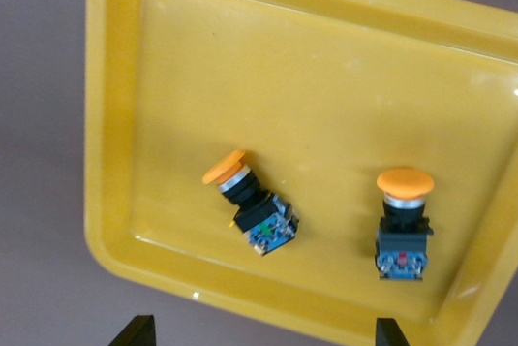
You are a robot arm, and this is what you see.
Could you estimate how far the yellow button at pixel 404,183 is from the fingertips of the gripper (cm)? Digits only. 14.5
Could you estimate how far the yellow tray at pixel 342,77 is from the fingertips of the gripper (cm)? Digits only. 17.7
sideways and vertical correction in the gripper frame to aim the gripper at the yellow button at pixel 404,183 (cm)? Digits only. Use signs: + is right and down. 8.8, -5.2
